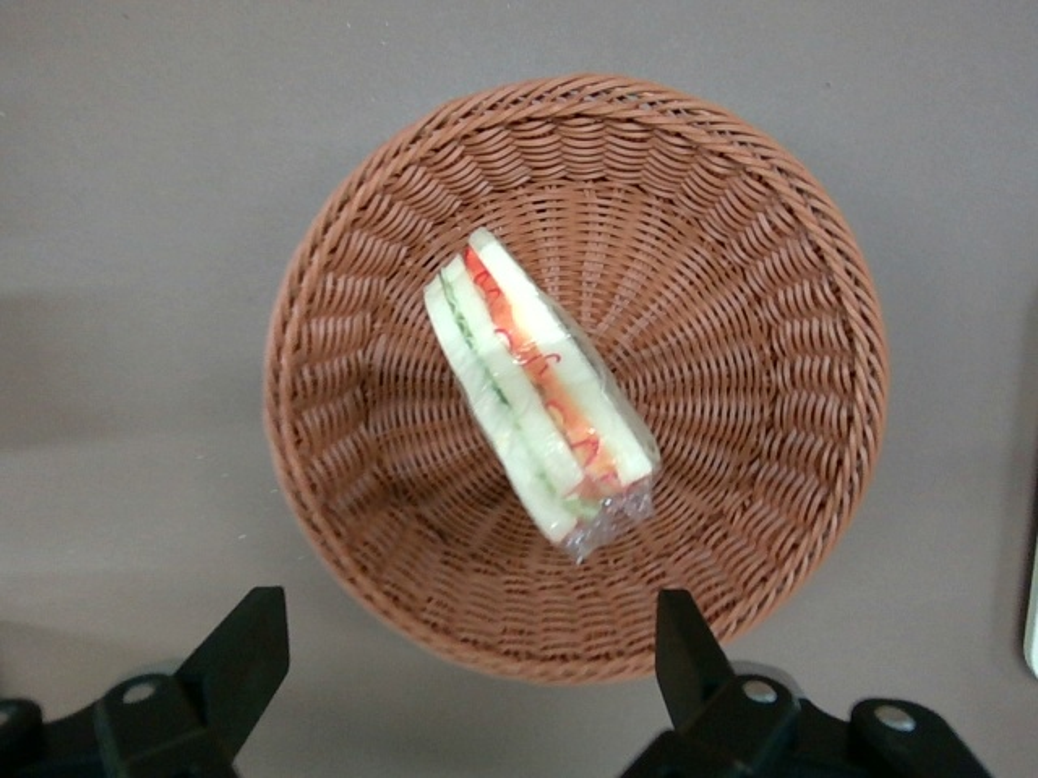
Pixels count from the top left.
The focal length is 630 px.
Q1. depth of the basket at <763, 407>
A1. 33.7 centimeters

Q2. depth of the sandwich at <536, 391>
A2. 24.1 centimeters

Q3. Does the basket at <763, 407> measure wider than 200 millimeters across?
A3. yes

